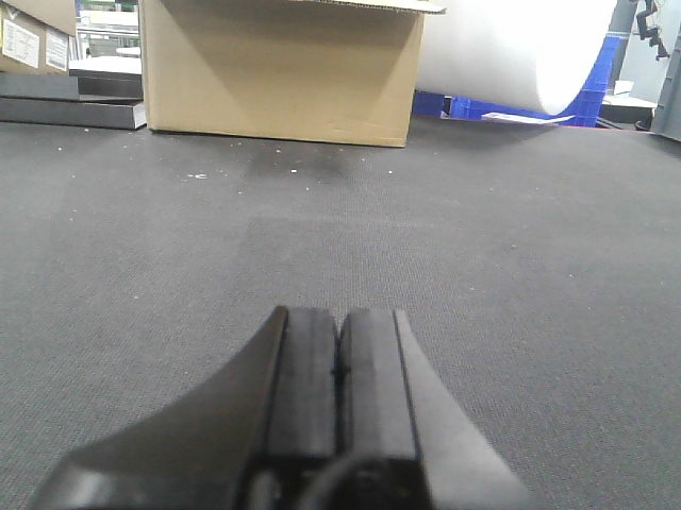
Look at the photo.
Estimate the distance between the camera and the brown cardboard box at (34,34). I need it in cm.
Maybe 92.5 cm.

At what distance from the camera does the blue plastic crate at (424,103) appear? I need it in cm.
The camera is 127.4 cm from the blue plastic crate at (424,103).

